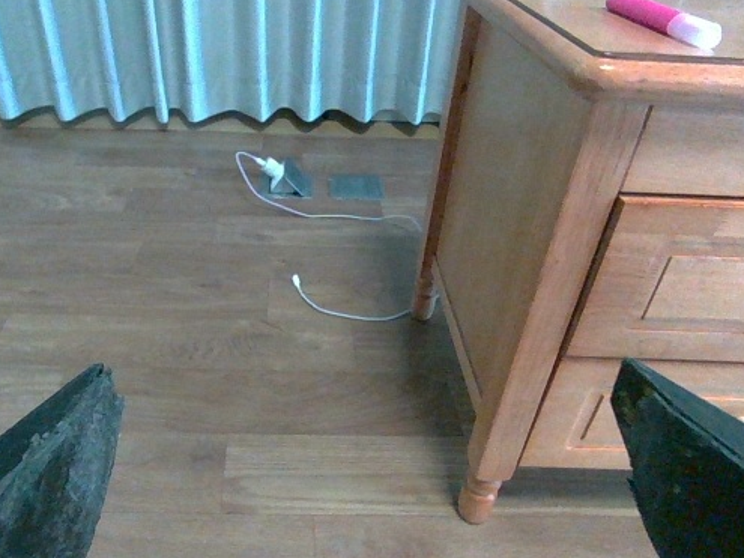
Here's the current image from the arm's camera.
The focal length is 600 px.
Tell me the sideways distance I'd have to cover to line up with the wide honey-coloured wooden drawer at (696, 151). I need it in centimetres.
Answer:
26.0 centimetres to the right.
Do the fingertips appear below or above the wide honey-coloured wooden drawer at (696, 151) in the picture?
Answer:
Below.
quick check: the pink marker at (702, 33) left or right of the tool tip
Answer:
Right.
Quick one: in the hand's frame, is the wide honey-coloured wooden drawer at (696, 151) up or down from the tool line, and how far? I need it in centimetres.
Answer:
6.6 centimetres down.
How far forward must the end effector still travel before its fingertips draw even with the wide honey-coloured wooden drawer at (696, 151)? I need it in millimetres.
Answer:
310 millimetres.
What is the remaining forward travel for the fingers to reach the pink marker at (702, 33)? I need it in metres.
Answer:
0.329 metres.
